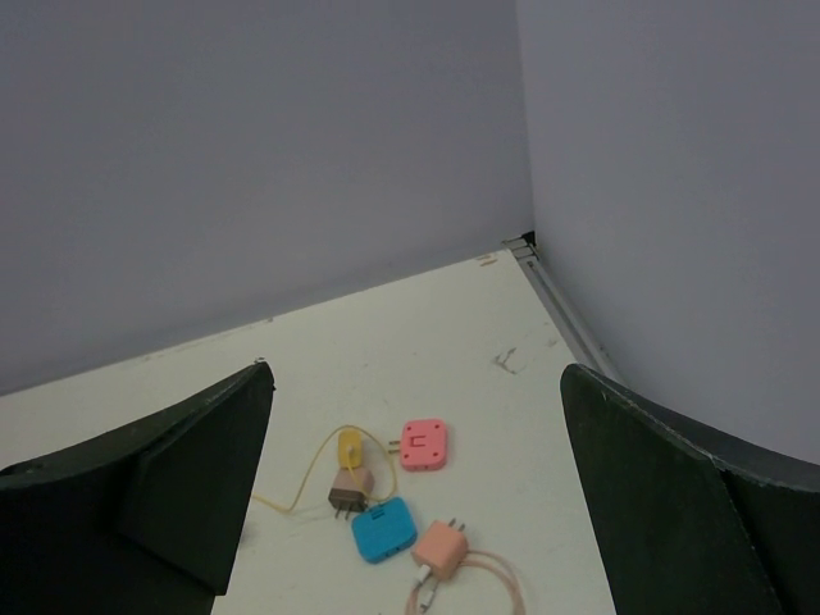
check: width of the pink adapter located at (426, 445) < 10 centimetres?
[a] Yes
[b] No
=> [a] Yes
Which is at a greater distance from the camera, the pink adapter located at (426, 445) or the peach plug located at (445, 551)?
[a] the pink adapter
[b] the peach plug
=> [a] the pink adapter
Say how far the pink adapter located at (426, 445) is from the peach plug located at (445, 551).
[a] 29.6 centimetres
[b] 13.9 centimetres
[c] 6.5 centimetres
=> [b] 13.9 centimetres
